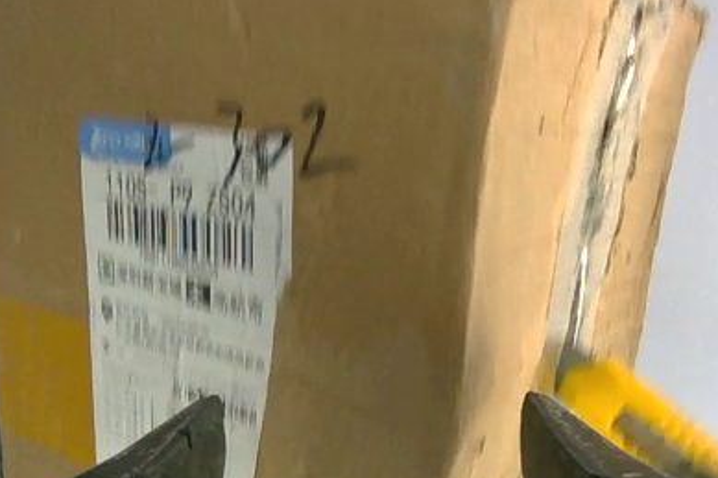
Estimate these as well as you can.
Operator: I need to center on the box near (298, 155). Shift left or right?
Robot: left
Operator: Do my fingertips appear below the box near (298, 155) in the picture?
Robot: yes
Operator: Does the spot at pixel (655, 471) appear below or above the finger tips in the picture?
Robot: below
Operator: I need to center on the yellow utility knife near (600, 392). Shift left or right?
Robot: right
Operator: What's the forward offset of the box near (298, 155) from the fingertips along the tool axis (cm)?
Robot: 4.0
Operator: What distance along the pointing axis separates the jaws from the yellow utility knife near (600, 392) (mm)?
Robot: 35
